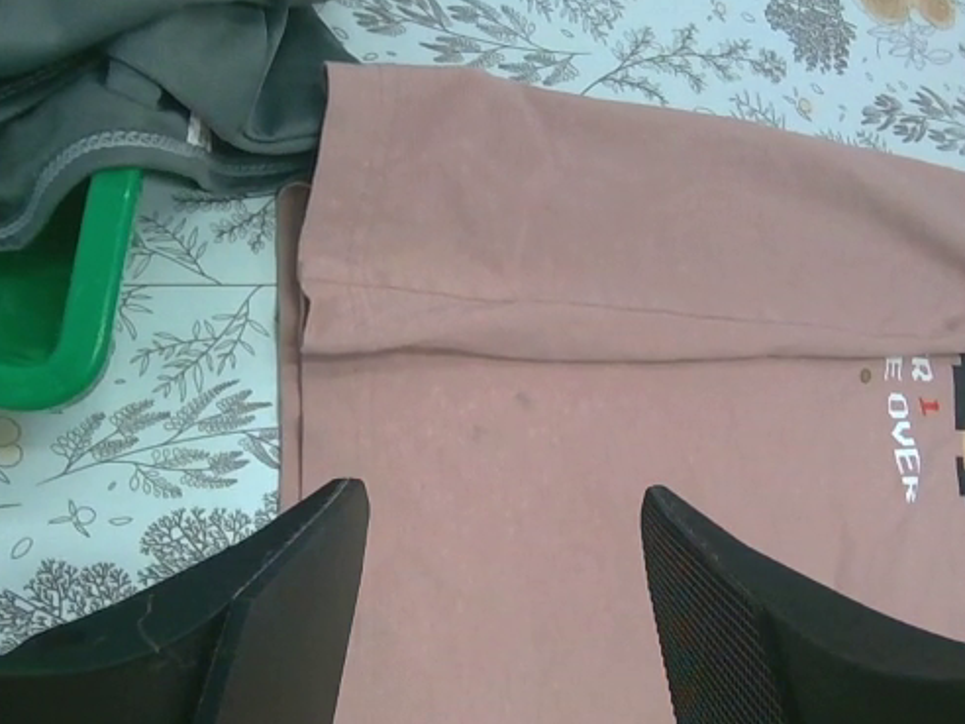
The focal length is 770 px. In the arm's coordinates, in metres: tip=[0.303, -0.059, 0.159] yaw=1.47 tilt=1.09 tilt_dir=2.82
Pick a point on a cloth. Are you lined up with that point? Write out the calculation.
Cloth: at (85, 53)
Spot straight below the gripper: (347, 513)
Gap right in the image ≈ -0.090 m
Gap up in the image ≈ 0.123 m
Image right, in the arm's axes = (cos(yaw), sin(yaw)) = (cos(1.47), sin(1.47)) = (0.101, 0.995)
Image up, in the arm's axes = (-sin(yaw), cos(yaw)) = (-0.995, 0.101)
Move = gap right * image right + gap up * image up = -0.090 * (0.101, 0.995) + 0.123 * (-0.995, 0.101) = (-0.131, -0.077) m
Goal = tip + move = (0.303, -0.059) + (-0.131, -0.077) = (0.172, -0.136) m
Distance to move = sqrt((-0.131)^2 + (-0.077)^2) = 0.152 m
Lined up (within 0.02 m)? 0.152 >= 0.02, so no
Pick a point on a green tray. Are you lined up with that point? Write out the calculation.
Green tray: at (2, 328)
Spot straight below the gripper: (347, 513)
Gap right in the image ≈ -0.113 m
Gap up in the image ≈ 0.056 m
Image right, in the arm's axes = (cos(yaw), sin(yaw)) = (cos(1.47), sin(1.47)) = (0.101, 0.995)
Image up, in the arm's axes = (-sin(yaw), cos(yaw)) = (-0.995, 0.101)
Move = gap right * image right + gap up * image up = -0.113 * (0.101, 0.995) + 0.056 * (-0.995, 0.101) = (-0.067, -0.107) m
Goal = tip + move = (0.303, -0.059) + (-0.067, -0.107) = (0.236, -0.166) m
Distance to move = sqrt((-0.067)^2 + (-0.107)^2) = 0.126 m
Lined up (within 0.02 m)? 0.126 >= 0.02, so no
